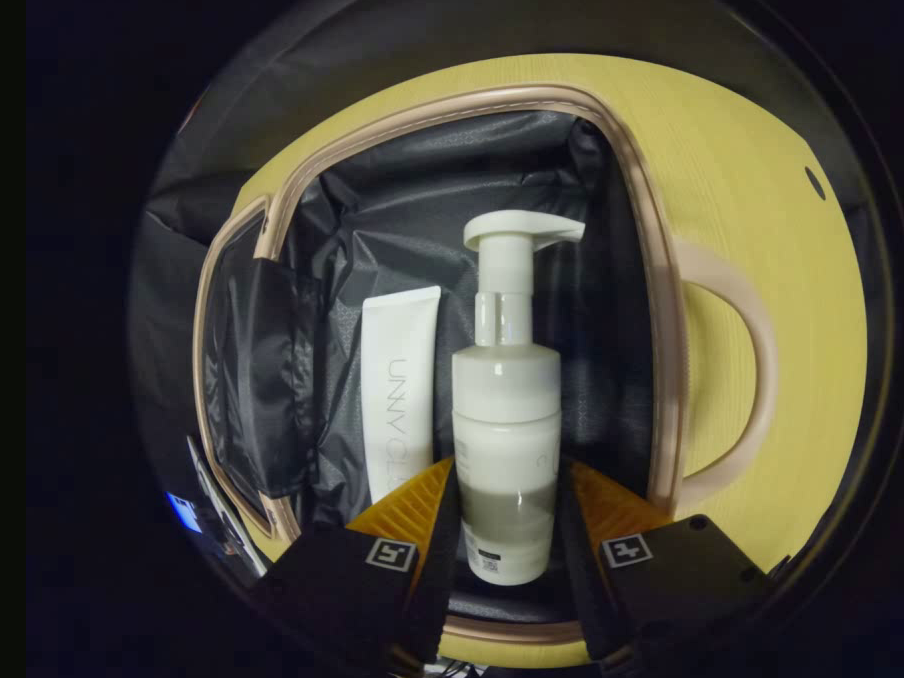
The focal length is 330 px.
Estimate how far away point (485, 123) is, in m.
0.154
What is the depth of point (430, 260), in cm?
21.3
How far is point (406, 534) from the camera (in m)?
0.082
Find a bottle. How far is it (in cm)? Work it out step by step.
Position in the image: (508, 366)
Edge pixels: (453, 391), (559, 402)
Span in pixels = sqrt((559 - 453)^2 + (402 - 391)^2) = 107 px
Actual span: about 3.7 cm
Distance from the camera = focal length * actual span / span in pixels = 330 * 3.7 / 107 = 11.4 cm
